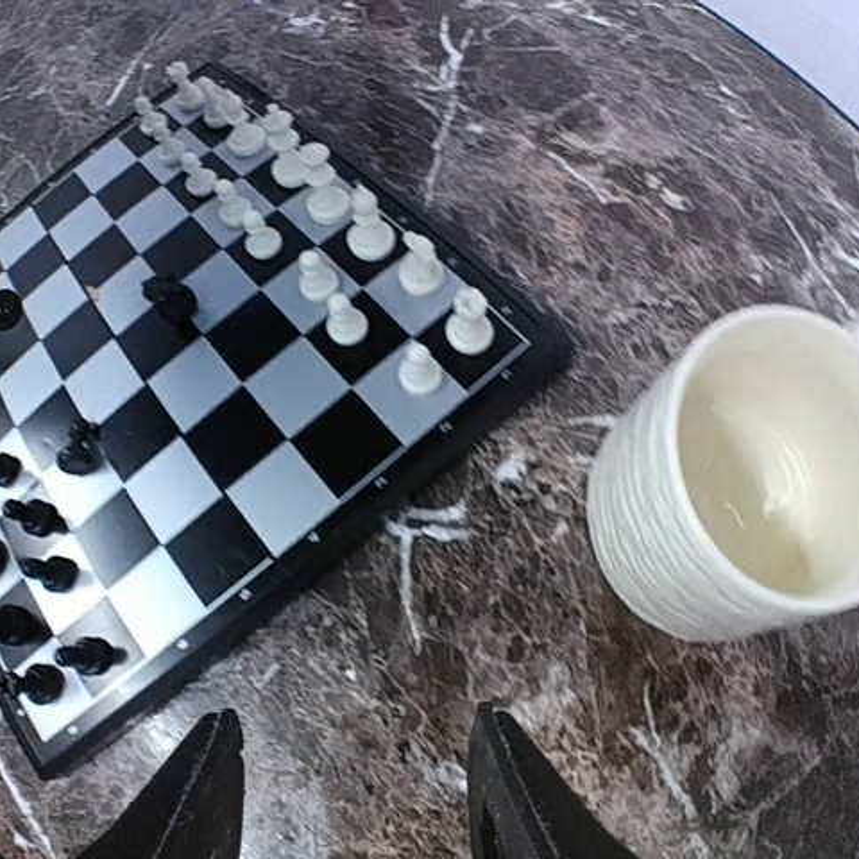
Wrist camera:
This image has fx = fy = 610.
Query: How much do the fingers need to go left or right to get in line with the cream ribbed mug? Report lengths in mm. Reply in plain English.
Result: 156 mm to the right or so.
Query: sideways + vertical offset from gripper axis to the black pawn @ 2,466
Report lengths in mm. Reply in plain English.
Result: Move 159 mm to the left and 33 mm down.
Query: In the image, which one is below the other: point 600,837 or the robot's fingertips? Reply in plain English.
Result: In the image, point 600,837 is below the robot's fingertips.
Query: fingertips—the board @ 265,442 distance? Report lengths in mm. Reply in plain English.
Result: The board is 154 mm away.
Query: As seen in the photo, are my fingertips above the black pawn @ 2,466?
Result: No.
